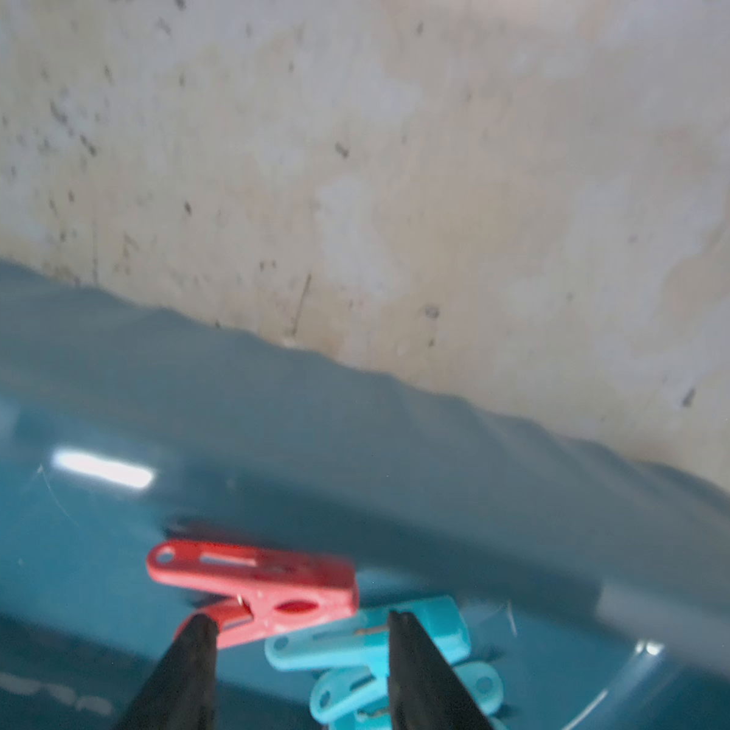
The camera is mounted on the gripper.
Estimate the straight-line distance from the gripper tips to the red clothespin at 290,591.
10 millimeters
